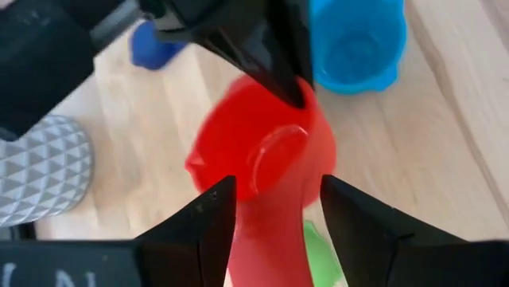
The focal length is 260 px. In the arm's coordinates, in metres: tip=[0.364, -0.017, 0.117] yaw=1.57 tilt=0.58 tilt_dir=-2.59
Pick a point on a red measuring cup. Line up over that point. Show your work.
Red measuring cup: at (264, 143)
Spot straight below the gripper: (280, 191)
Offset right in the image ≈ -0.019 m
Offset up in the image ≈ 0.027 m
Image right, in the arm's axes = (cos(yaw), sin(yaw)) = (cos(1.57), sin(1.57)) = (0.001, 1.000)
Image up, in the arm's axes = (-sin(yaw), cos(yaw)) = (-1.000, 0.001)
Move = offset right * image right + offset up * image up = -0.019 * (0.001, 1.000) + 0.027 * (-1.000, 0.001) = (-0.027, -0.019) m
Target = tip + move = (0.364, -0.017) + (-0.027, -0.019) = (0.337, -0.036) m
Distance to move = sqrt((-0.027)^2 + (-0.019)^2) = 0.033 m
Lined up already (within 0.02 m)? 0.033 >= 0.02, so no
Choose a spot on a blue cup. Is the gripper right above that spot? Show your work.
Blue cup: at (358, 26)
Spot straight below the gripper: (280, 191)
Offset right in the image ≈ 0.042 m
Offset up in the image ≈ 0.125 m
Image right, in the arm's axes = (cos(yaw), sin(yaw)) = (cos(1.57), sin(1.57)) = (0.001, 1.000)
Image up, in the arm's axes = (-sin(yaw), cos(yaw)) = (-1.000, 0.001)
Move = offset right * image right + offset up * image up = 0.042 * (0.001, 1.000) + 0.125 * (-1.000, 0.001) = (-0.125, 0.042) m
Target = tip + move = (0.364, -0.017) + (-0.125, 0.042) = (0.239, 0.025) m
Distance to move = sqrt((-0.125)^2 + 0.042^2) = 0.132 m
Lined up (within 0.02 m)? 0.132 >= 0.02, so no
